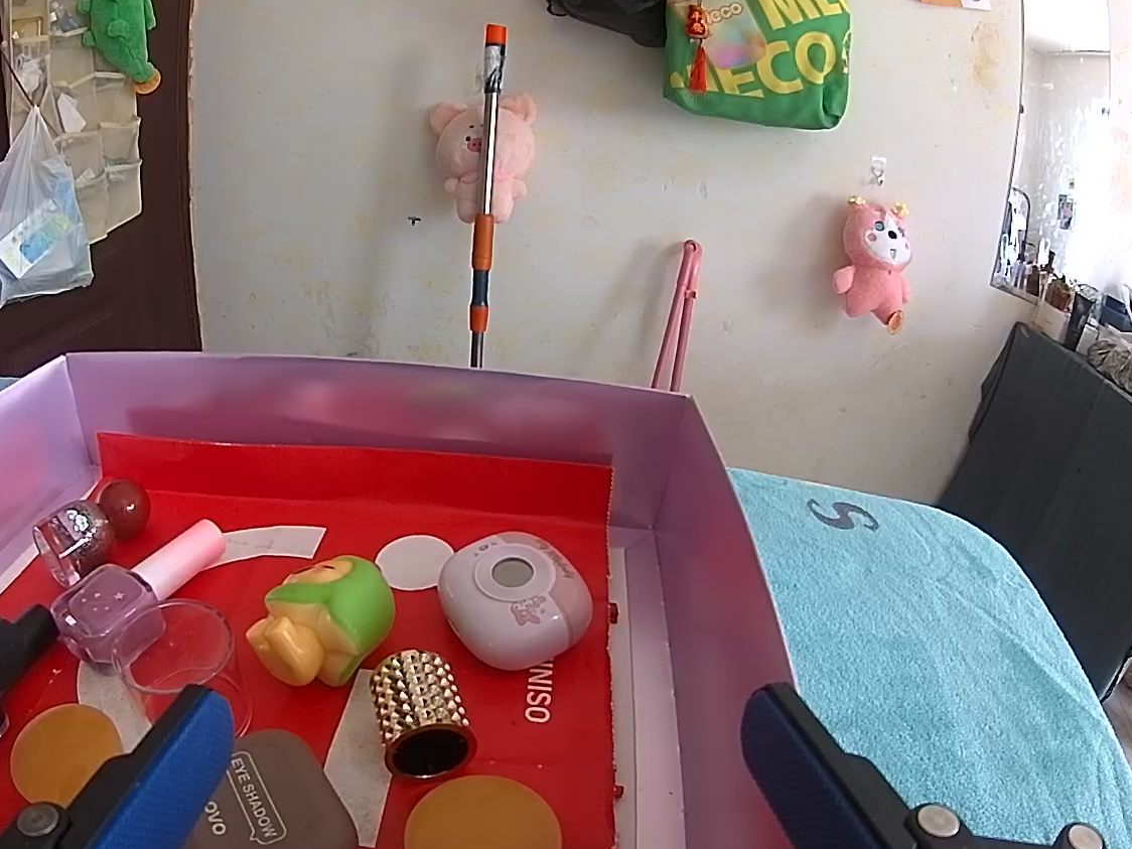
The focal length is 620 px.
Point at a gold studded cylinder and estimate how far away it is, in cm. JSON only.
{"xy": [424, 711], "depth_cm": 15.5}
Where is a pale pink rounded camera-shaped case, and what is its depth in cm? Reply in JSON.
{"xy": [515, 600], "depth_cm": 19.3}
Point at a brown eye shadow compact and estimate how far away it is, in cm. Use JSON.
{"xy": [268, 827], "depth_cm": 12.8}
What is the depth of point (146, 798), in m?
0.073
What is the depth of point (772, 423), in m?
1.186
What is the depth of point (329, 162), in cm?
106.0
